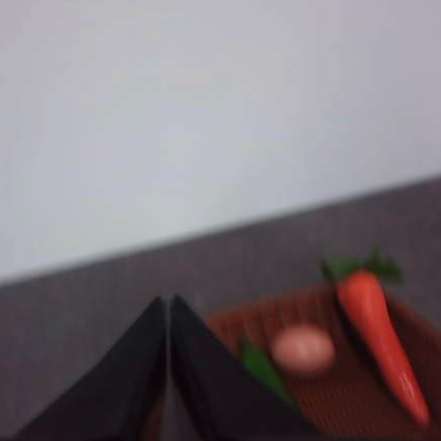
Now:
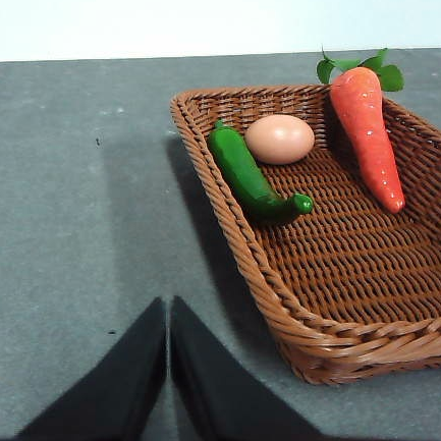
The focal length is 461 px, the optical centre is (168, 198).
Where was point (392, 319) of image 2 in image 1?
out of view
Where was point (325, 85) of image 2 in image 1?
[332, 286]
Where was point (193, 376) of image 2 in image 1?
on the gripper
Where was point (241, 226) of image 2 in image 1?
out of view
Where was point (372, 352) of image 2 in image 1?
out of view
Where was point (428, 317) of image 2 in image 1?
out of view
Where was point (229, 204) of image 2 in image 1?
out of view
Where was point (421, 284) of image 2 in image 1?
out of view
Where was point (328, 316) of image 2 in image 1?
out of view
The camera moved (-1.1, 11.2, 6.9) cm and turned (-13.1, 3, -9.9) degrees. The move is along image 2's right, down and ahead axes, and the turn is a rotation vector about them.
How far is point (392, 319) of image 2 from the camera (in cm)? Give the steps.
Same point in image 1: out of view, so can't triangulate
Estimated depth ≈ 26.4 cm
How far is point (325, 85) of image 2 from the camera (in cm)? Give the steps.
Same point in image 1: (332, 286)
Lens distortion: small
Corrected for the turn = (332, 286) rotated by (13.1, -3, 9.9) degrees = (294, 203)
Parallax in y = 203 - 85 = 118 px
Pixels from centre = 203 - 198 = 5 px
Depth = (focal length × move down - pixels from centre × move ahead) / parallax = (461 × 11.2 - 5 × 6.9) / 118 = (5163.2 - 34.5) / 118 = 5128.7 / 118 = 43.5 cm
